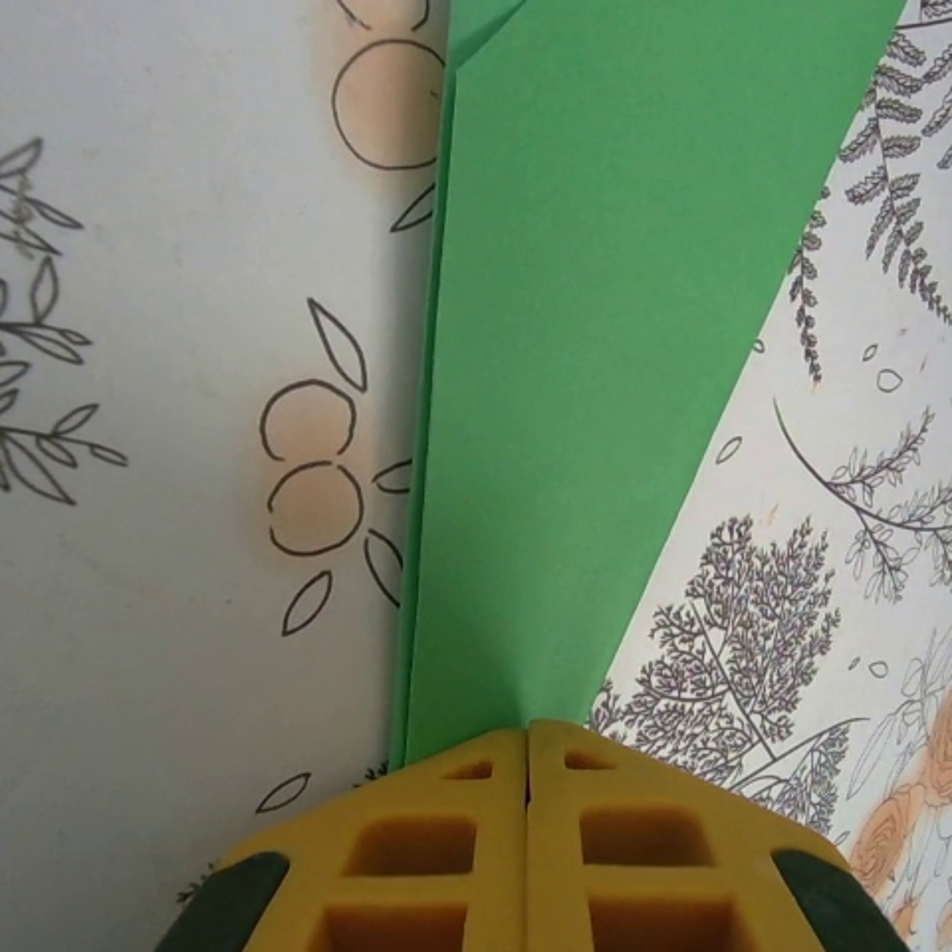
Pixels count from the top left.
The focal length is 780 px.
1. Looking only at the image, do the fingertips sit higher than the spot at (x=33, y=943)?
yes
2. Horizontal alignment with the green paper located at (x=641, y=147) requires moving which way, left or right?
right
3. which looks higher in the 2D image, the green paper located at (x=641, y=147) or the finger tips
the green paper located at (x=641, y=147)
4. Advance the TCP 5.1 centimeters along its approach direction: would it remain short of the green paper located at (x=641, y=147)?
no
